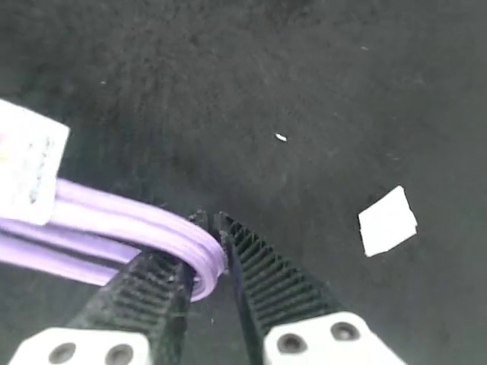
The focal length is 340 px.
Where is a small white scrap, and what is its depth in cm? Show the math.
Location: (389, 222)
Endpoints: (361, 237), (409, 208)
Size in pixels = √((409 − 361)² + (237 − 208)²) = 56 px
Physical size ≈ 2.4 cm
Distance from the camera = focal length × physical size ÷ size in pixels = 340 × 2.4 ÷ 56 = 14.6 cm
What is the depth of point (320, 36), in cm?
11.9
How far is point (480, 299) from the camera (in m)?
0.167
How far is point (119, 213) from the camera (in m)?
0.101
